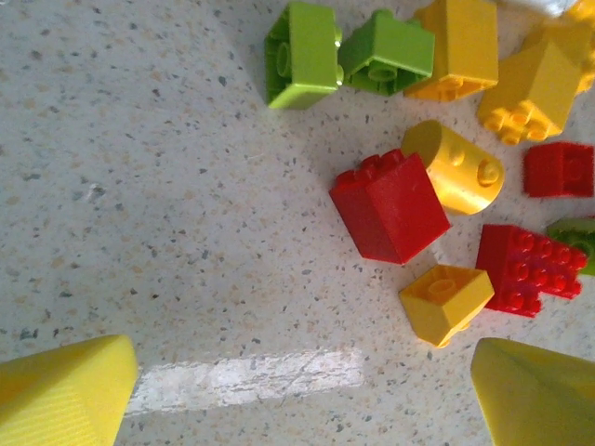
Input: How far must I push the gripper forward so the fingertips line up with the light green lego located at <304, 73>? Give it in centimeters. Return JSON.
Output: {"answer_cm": 7.8}
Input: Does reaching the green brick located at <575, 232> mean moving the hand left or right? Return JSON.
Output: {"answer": "right"}
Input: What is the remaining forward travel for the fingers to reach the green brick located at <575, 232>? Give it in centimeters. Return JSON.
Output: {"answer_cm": 13.0}
